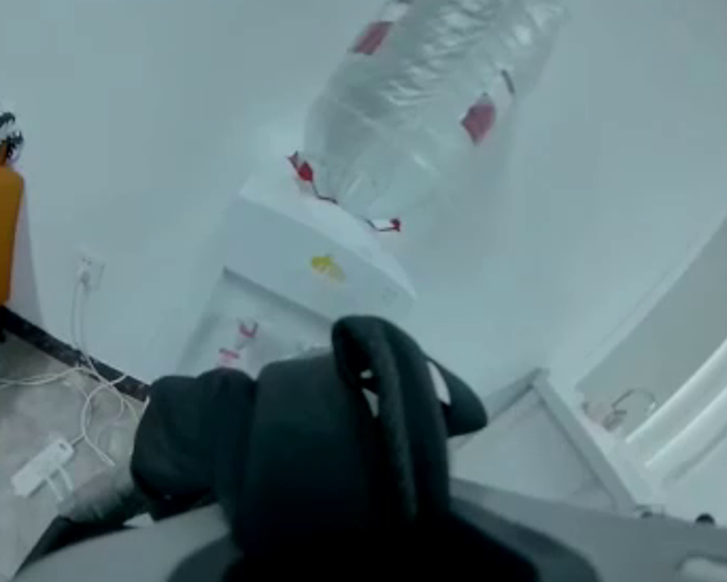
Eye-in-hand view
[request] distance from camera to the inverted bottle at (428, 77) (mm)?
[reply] 372 millimeters.
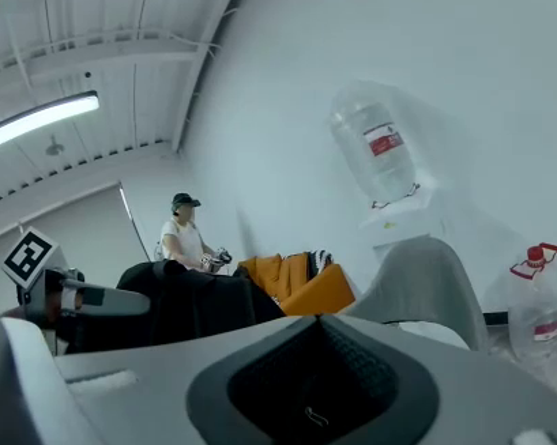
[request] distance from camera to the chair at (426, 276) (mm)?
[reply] 479 millimeters.
